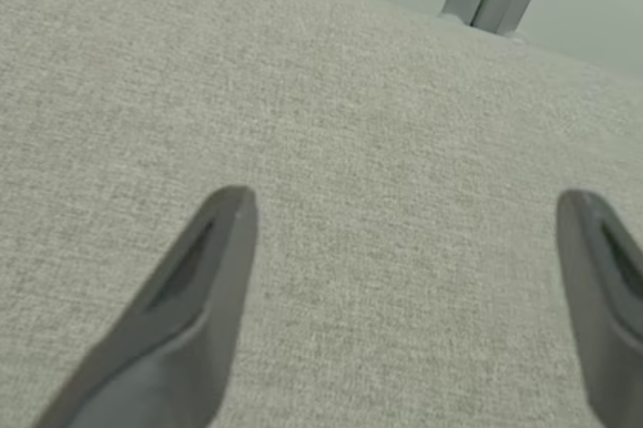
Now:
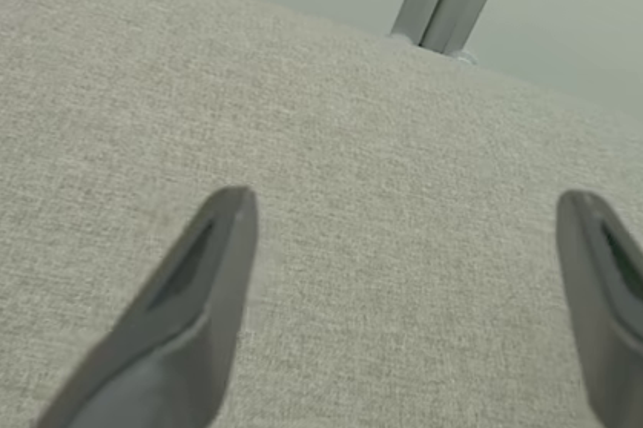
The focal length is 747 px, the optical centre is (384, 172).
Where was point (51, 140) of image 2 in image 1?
[100, 143]
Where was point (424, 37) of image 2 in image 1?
[476, 14]
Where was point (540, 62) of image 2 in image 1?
[598, 42]
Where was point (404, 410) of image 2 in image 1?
out of view
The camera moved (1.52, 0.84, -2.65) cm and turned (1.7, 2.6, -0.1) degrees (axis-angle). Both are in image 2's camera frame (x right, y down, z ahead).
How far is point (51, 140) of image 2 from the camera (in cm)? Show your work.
Same point in image 1: (100, 143)
Lens distortion: small
With the camera's turn undone = (100, 143) rotated by (-1.7, -2.6, 0.1) degrees = (61, 164)
Parallax in y = 164 - 140 = 24 px
Pixels from centre = 164 - 172 = -8 px
Depth = (focal length * move down - pixels from centre * move ahead) / parallax = (747 * 0.84 - (-8) * (-2.65)) / 24 = (627.48 - 21.2) / 24 = 606.28 / 24 = 25.3 cm
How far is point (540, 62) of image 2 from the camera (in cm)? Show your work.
Same point in image 1: (598, 42)
Lens distortion: small
With the camera's turn undone = (598, 42) rotated by (-1.7, -2.6, 0.1) degrees = (561, 66)
Parallax in x = 561 - 540 = 21 px
Pixels from centre = 561 - 384 = 177 px
Depth = (focal length * move right - pixels from centre * move ahead) / parallax = (747 * 1.52 - 177 * (-2.65)) / 21 = (1135.44 - (-469.05)) / 21 = 1604.49 / 21 = 76.4 cm
